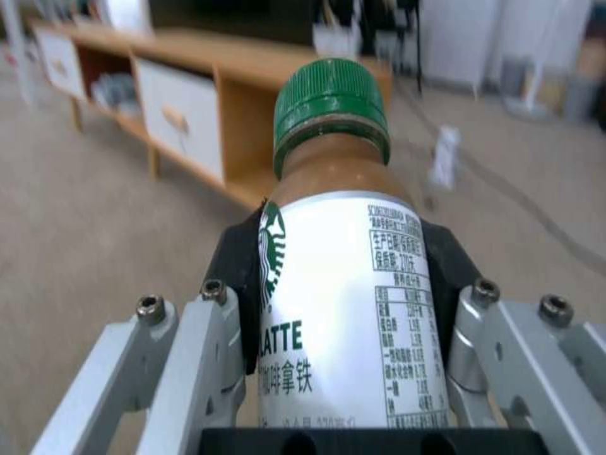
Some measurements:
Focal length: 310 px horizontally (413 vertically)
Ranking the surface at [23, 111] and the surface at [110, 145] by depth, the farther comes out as the surface at [23, 111].
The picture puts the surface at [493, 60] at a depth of 2.9 m.
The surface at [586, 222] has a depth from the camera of 1.1 m.
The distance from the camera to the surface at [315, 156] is 0.1 m.
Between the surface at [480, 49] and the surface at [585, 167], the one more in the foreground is the surface at [585, 167].
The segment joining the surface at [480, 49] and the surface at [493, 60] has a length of 0.3 m.
